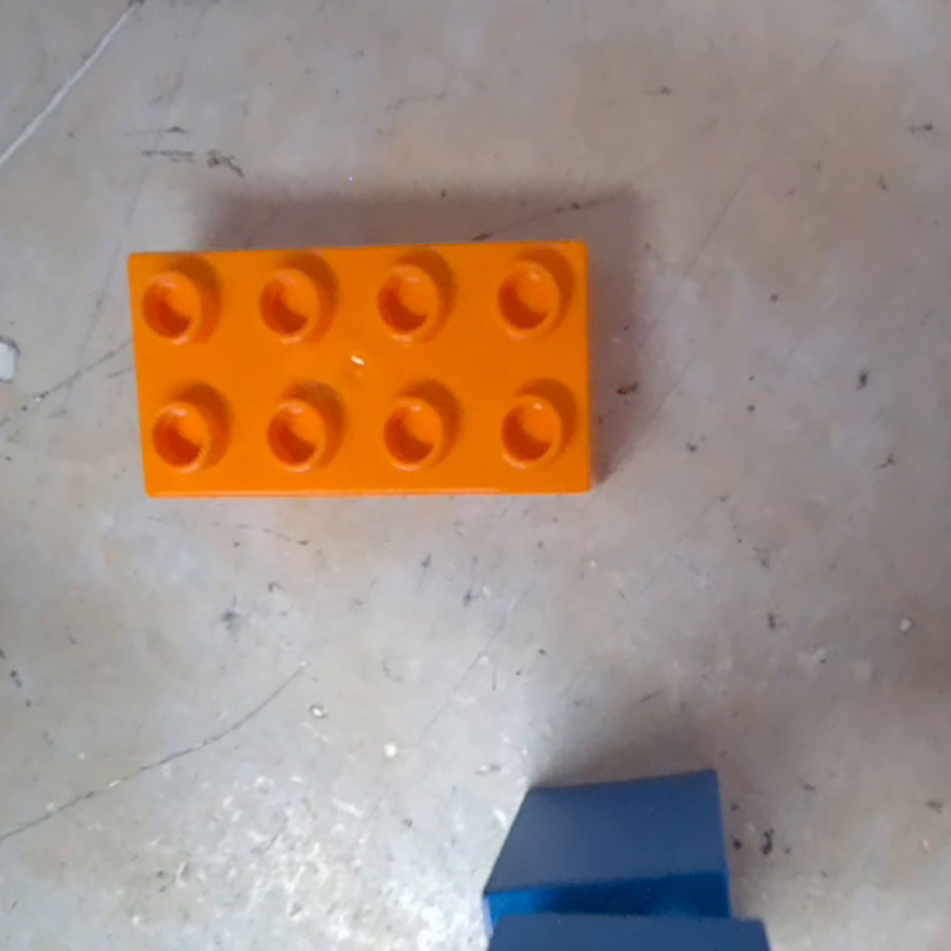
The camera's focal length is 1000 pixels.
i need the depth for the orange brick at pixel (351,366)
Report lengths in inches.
5.5in
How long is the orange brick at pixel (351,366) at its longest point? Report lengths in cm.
6.5cm
